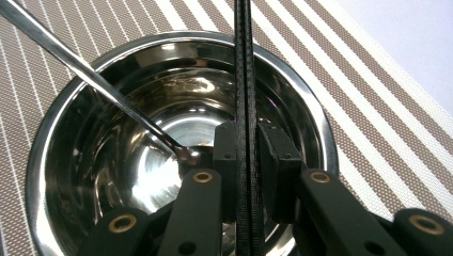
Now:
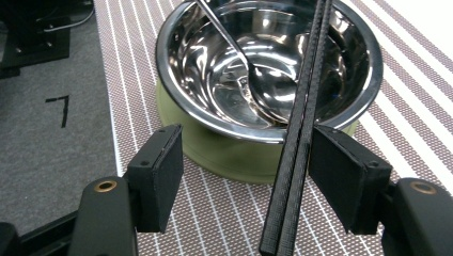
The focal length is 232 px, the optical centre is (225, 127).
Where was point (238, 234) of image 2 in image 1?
out of view
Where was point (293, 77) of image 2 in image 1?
hidden
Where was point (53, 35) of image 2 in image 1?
out of view
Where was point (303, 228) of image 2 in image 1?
out of view
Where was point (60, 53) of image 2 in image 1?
out of view
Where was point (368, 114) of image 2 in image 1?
hidden
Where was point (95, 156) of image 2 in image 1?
hidden
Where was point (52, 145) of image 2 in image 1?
out of view
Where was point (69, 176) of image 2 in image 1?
hidden
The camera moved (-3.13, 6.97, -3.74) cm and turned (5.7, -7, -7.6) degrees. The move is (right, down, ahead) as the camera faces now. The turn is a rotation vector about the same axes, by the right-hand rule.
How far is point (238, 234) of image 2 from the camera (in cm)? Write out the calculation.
Same point in image 1: out of view, so can't triangulate
Depth ≈ 13.7 cm
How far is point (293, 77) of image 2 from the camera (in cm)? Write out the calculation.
Same point in image 1: hidden, so can't triangulate
Depth ≈ 18.7 cm
